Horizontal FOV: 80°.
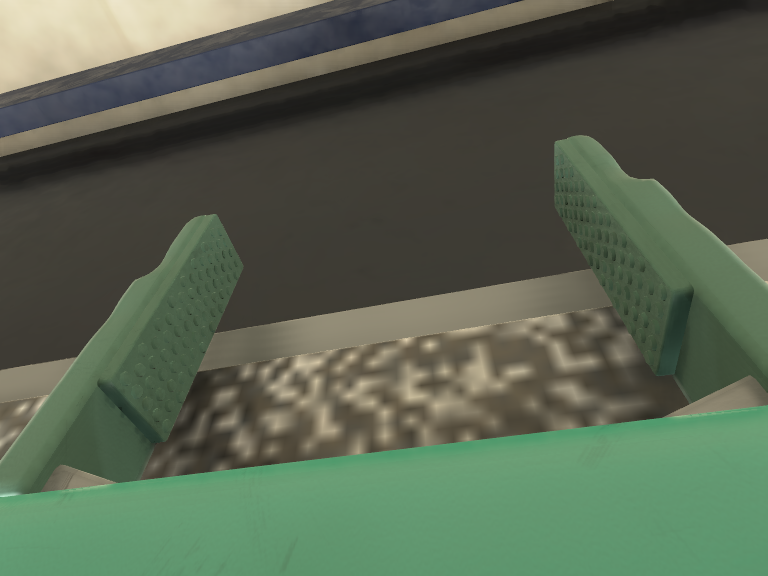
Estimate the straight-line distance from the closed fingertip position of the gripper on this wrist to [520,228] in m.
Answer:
0.259

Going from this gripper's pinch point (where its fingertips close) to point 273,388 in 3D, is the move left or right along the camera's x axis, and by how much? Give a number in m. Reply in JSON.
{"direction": "left", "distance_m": 0.030}

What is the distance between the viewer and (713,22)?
0.589 m

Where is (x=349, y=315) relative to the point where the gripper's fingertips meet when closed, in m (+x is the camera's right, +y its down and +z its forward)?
(-0.011, 0.033, -0.002)

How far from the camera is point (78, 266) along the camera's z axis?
506mm

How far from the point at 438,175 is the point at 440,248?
0.121 metres

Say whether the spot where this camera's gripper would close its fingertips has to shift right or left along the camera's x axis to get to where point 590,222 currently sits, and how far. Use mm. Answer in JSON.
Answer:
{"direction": "right", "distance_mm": 49}

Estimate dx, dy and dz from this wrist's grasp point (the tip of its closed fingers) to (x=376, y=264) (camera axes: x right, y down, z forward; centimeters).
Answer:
(-0.6, 0.5, 24.1)

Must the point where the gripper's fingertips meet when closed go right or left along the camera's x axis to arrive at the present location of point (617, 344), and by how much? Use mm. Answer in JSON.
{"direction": "right", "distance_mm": 55}

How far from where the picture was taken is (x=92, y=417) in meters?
0.089

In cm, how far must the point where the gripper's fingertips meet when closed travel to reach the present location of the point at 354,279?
23.5

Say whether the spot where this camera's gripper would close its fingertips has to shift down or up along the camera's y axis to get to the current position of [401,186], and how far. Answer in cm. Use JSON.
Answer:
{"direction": "up", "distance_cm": 8.1}

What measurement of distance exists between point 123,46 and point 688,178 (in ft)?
2.910

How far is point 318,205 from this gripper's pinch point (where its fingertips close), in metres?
0.350

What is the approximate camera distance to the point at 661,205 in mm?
93

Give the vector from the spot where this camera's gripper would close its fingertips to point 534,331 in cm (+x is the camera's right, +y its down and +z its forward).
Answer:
(3.8, 3.6, -2.9)

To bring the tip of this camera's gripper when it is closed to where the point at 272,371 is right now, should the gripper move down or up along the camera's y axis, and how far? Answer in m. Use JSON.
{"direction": "down", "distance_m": 0.048}

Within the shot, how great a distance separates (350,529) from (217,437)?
82 mm

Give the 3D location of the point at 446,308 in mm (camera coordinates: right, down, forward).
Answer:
(19, 6, 135)

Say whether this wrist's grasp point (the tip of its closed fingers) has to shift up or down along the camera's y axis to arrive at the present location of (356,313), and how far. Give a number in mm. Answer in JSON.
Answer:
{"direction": "down", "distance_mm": 33}
